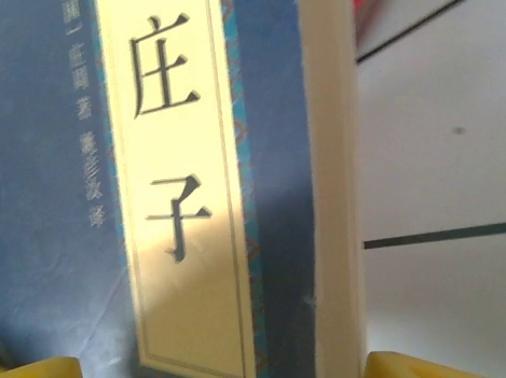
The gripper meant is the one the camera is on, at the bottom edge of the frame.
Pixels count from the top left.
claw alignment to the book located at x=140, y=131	2 cm left, 5 cm up
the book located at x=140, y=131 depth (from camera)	9 cm
